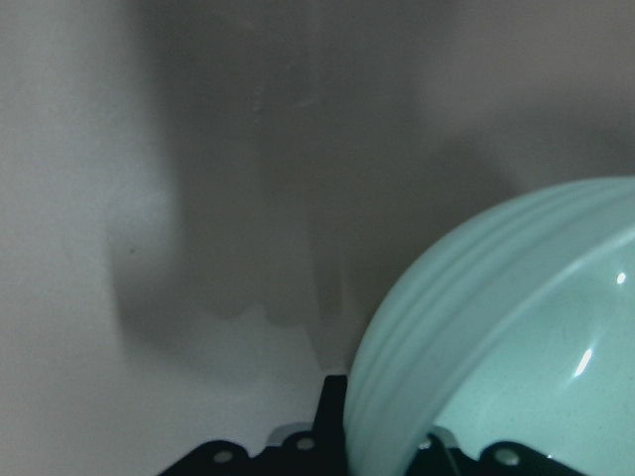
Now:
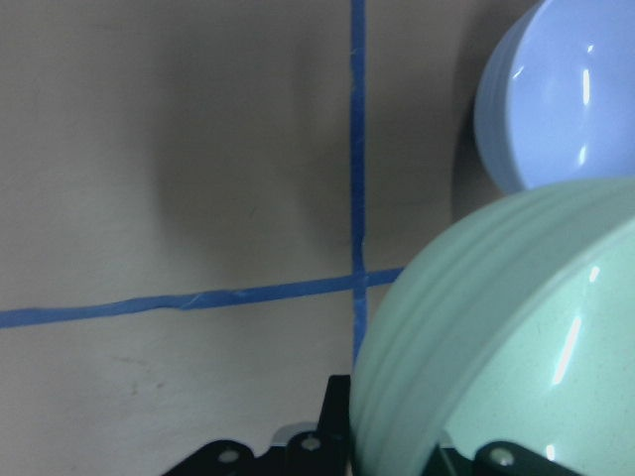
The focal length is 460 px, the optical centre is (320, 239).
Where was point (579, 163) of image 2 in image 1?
out of view
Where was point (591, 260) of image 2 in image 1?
moved
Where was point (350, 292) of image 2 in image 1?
out of view
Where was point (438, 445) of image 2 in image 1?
on the gripper
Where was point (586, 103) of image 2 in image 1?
out of view
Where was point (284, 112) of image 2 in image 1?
out of view
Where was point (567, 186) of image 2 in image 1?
moved
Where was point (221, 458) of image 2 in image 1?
on the gripper
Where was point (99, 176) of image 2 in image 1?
out of view
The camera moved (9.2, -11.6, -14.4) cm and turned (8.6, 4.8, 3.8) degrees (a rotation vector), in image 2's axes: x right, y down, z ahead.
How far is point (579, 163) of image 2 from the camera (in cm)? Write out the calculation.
Same point in image 1: out of view, so can't triangulate
Depth by eye ≈ 31.8 cm
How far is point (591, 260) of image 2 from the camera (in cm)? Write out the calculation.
Same point in image 1: it moved, so can't triangulate
Depth by eye ≈ 8.9 cm
